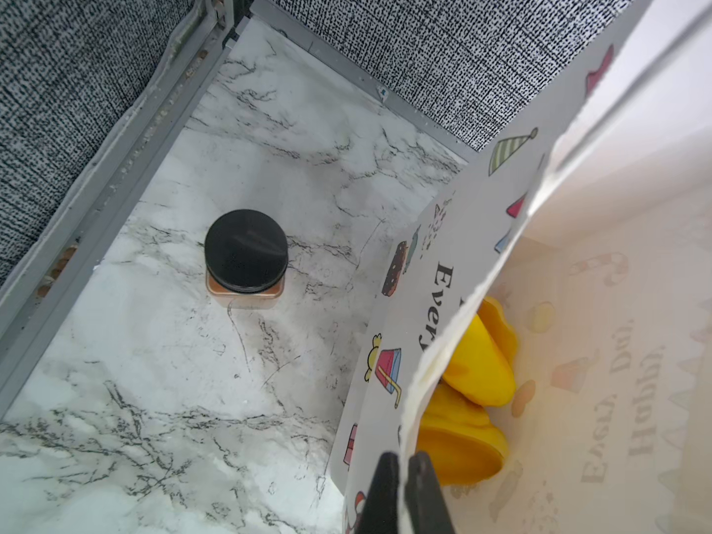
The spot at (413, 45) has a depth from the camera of 34.2 centimeters.
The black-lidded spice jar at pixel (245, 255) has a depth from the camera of 18.8 centimeters.
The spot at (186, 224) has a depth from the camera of 28.2 centimeters.
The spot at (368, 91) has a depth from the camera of 37.2 centimeters.
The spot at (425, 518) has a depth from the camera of 6.5 centimeters.
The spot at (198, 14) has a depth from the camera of 36.7 centimeters.
